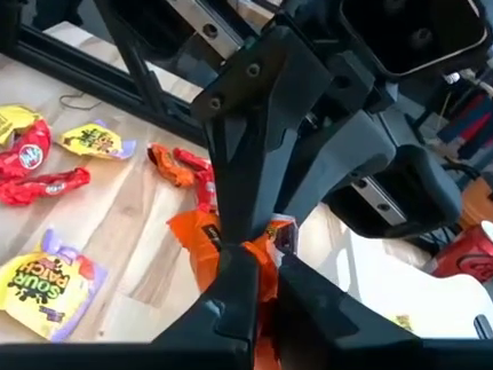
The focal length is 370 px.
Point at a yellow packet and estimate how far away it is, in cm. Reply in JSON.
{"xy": [44, 286], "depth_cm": 28.3}
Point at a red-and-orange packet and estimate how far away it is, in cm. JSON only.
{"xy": [196, 223], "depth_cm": 13.5}
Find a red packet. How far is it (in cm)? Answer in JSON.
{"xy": [18, 190], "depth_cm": 33.7}
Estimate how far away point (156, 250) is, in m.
0.375
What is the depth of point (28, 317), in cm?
26.6
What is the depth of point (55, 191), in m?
0.356
